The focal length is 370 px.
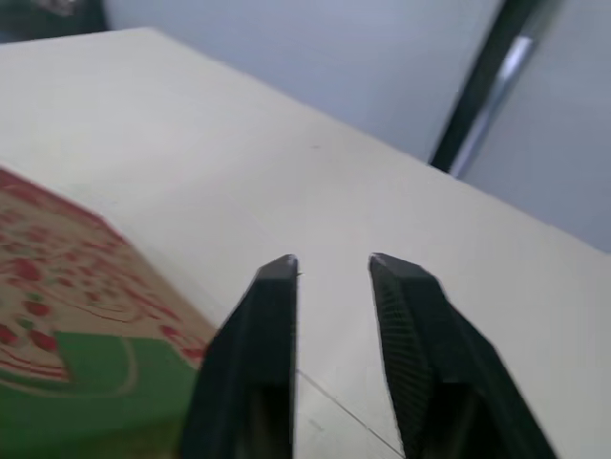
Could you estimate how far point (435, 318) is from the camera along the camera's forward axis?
0.068m

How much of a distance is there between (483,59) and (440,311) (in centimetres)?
68.9

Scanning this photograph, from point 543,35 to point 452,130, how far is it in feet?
0.659

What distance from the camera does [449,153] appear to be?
74.3 centimetres

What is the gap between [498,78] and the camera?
0.629m

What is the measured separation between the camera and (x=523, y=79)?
2.050 feet

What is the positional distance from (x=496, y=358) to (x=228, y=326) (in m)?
0.048

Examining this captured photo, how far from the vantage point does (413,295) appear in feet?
0.238

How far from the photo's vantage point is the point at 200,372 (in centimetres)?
6.2

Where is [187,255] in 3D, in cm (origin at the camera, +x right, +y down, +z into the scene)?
(-11.5, 2.4, 35.9)

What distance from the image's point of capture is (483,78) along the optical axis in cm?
64.0

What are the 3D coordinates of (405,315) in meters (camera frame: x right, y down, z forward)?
(0.019, 0.016, 0.071)

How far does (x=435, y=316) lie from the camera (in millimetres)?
68

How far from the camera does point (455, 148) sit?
731 millimetres

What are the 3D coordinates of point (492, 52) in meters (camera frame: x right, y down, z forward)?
(0.307, -0.295, 0.611)
